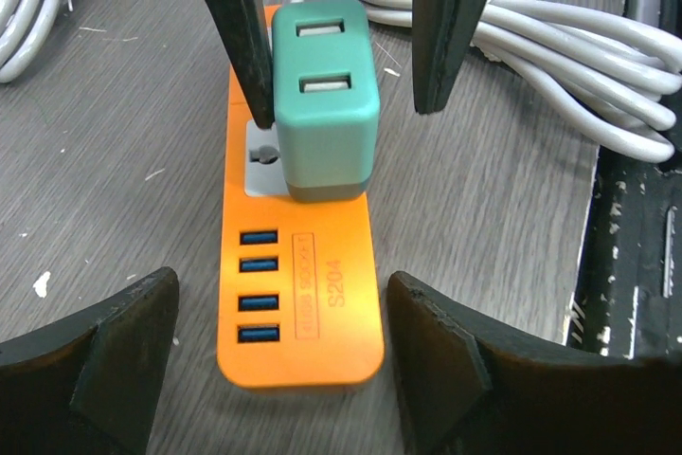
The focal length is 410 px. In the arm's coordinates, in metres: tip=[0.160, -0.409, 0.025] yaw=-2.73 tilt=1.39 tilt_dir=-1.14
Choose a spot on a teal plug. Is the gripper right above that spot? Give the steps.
Teal plug: at (324, 73)
Going straight down, the gripper lands at: (282, 279)
Gap right in the picture ≈ 0.017 m
Gap up in the picture ≈ 0.026 m
Picture right, in the arm's axes = (cos(yaw), sin(yaw)) = (cos(-2.73), sin(-2.73)) = (-0.916, -0.400)
Picture up, in the arm's axes = (-sin(yaw), cos(yaw)) = (0.400, -0.916)
Move = gap right * picture right + gap up * picture up = 0.017 * (-0.916, -0.400) + 0.026 * (0.400, -0.916) = (-0.005, -0.031) m
Target = tip + move = (0.160, -0.409) + (-0.005, -0.031) = (0.155, -0.440) m
Length of the move = sqrt((-0.005)^2 + (-0.031)^2) = 0.031 m
Lined up (within 0.02 m)? 0.031 >= 0.02, so no
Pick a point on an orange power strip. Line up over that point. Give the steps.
Orange power strip: at (299, 322)
Going straight down, the gripper lands at: (282, 279)
Gap right in the picture ≈ 0.007 m
Gap up in the picture ≈ -0.023 m
Picture right, in the arm's axes = (cos(yaw), sin(yaw)) = (cos(-2.73), sin(-2.73)) = (-0.916, -0.400)
Picture up, in the arm's axes = (-sin(yaw), cos(yaw)) = (0.400, -0.916)
Move = gap right * picture right + gap up * picture up = 0.007 * (-0.916, -0.400) + (-0.023) * (0.400, -0.916) = (-0.016, 0.018) m
Target = tip + move = (0.160, -0.409) + (-0.016, 0.018) = (0.144, -0.391) m
Length of the move = sqrt((-0.016)^2 + 0.018^2) = 0.024 m
Already lined up (within 0.02 m)? 0.024 >= 0.02, so no
